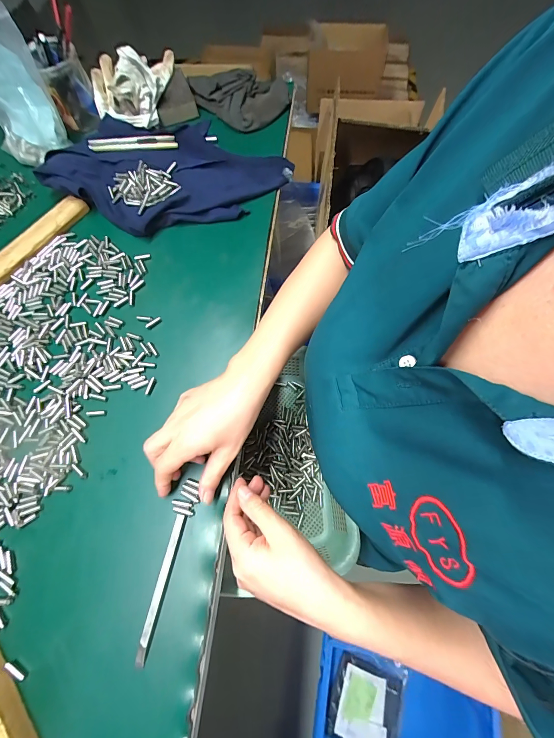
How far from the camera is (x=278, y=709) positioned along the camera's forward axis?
0.864 m

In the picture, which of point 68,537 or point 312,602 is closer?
point 312,602

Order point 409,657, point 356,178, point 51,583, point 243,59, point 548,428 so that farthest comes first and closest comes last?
point 243,59, point 356,178, point 51,583, point 409,657, point 548,428

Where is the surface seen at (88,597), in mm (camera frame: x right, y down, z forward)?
(-179, 217, 301)

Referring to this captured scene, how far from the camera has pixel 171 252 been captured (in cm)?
44.6

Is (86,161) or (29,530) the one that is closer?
(29,530)

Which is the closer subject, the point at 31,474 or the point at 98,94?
the point at 31,474

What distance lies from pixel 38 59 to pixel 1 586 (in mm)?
674

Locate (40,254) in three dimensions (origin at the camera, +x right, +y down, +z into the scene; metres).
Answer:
(-0.331, -0.161, 0.444)

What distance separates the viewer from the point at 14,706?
0.862ft

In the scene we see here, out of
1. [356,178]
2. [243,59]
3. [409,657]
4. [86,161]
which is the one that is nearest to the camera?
[409,657]

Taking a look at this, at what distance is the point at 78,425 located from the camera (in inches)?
14.06

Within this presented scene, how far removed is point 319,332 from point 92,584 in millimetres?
323

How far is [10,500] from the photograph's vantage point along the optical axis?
0.327 meters

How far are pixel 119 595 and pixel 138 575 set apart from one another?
0.023 m

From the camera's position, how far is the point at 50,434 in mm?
352

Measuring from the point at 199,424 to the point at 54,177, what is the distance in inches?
17.02

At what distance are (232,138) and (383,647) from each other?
677 millimetres

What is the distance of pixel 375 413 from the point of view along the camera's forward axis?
0.215m

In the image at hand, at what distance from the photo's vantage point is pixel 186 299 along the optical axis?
422 millimetres

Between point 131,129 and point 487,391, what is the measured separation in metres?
0.622

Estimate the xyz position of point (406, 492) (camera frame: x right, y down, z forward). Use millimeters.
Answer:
(78, 75, 192)

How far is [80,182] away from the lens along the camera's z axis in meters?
0.448
